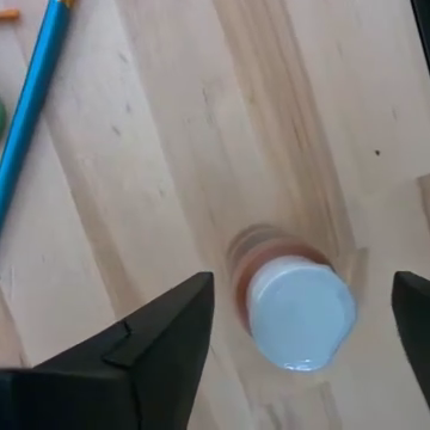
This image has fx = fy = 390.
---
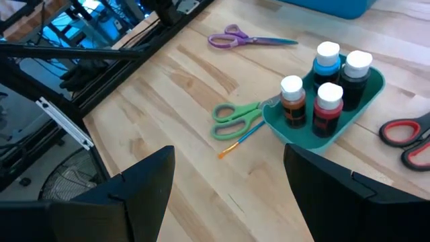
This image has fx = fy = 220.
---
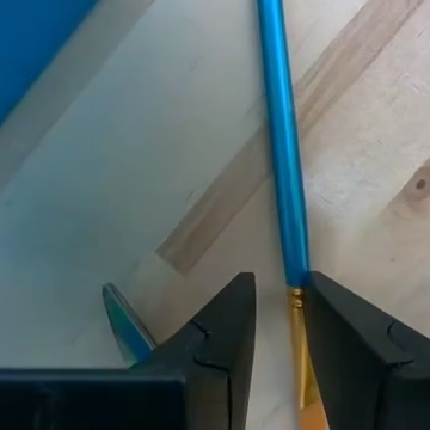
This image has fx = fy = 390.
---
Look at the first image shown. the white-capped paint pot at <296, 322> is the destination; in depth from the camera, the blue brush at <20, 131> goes closer
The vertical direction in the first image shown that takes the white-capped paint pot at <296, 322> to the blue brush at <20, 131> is up.
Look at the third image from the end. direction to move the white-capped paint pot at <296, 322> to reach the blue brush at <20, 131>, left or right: left
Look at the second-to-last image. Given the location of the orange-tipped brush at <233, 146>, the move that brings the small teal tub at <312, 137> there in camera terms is 12 cm to the left, 2 cm down and 4 cm forward.
